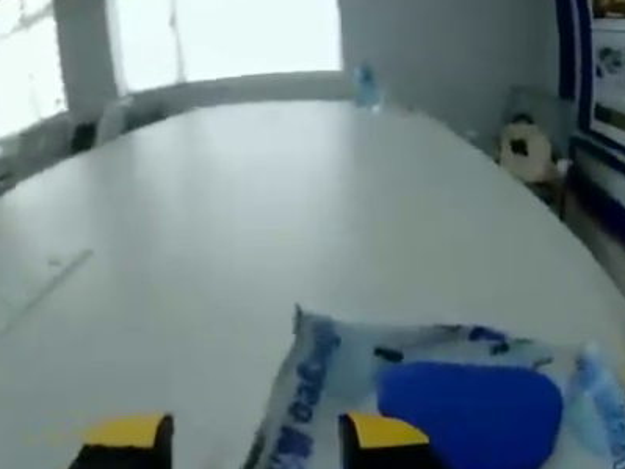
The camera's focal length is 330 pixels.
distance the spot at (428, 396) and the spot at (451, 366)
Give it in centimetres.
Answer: roughly 2.8 cm
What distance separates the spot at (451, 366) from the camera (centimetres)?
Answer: roughly 16.3 cm
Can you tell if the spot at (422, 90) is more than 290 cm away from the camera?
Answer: no
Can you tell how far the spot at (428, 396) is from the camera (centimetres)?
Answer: roughly 14.5 cm
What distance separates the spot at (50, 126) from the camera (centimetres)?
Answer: roughly 171.4 cm
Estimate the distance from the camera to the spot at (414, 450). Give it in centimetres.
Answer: roughly 8.0 cm
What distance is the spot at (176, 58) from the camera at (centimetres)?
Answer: roughly 209.3 cm
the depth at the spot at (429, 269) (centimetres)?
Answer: roughly 26.6 cm
